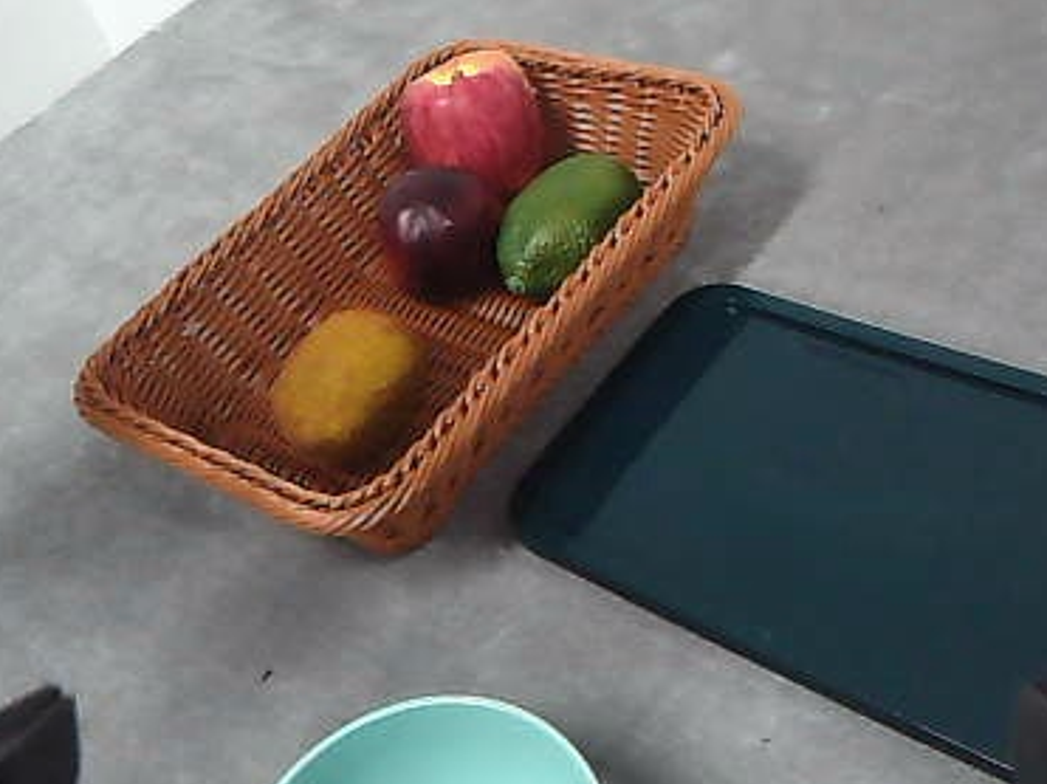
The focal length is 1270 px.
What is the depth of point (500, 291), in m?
0.604
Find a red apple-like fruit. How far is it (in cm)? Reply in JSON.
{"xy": [475, 114], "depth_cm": 60.9}
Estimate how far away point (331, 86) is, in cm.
80.6
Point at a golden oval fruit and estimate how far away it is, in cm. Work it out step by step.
Location: (348, 382)
Opposite edges: (313, 461), (386, 315)
Size in the image = √((386 - 313)² + (461 - 315)²) = 163 px
Physical size ≈ 7.1 cm
Depth = focal length × physical size / size in the image = 1270 × 7.1 / 163 = 55.3 cm
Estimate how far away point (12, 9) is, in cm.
146.9
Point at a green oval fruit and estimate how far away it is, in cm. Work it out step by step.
Location: (568, 221)
Opposite edges: (502, 277), (619, 160)
Size in the image = √((619 - 502)² + (277 - 160)²) = 165 px
Physical size ≈ 7.6 cm
Depth = focal length × physical size / size in the image = 1270 × 7.6 / 165 = 58.5 cm
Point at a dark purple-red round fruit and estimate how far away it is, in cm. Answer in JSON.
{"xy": [438, 227], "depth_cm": 57.8}
